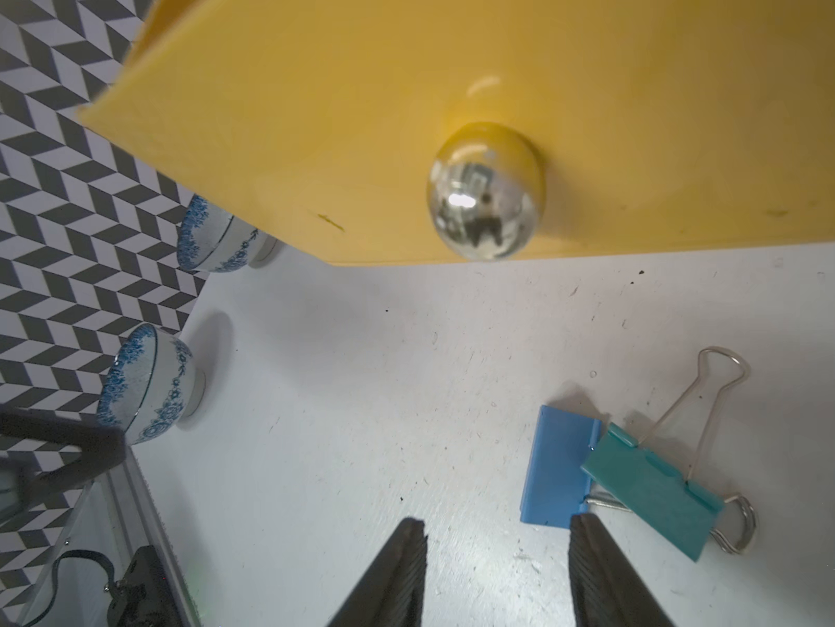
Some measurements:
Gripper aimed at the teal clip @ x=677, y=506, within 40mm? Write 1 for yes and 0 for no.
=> 0
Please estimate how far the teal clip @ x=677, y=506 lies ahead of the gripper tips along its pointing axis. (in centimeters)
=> 3.2cm
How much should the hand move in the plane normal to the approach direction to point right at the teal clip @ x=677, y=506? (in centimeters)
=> 7.8cm to the right, then 3.3cm down
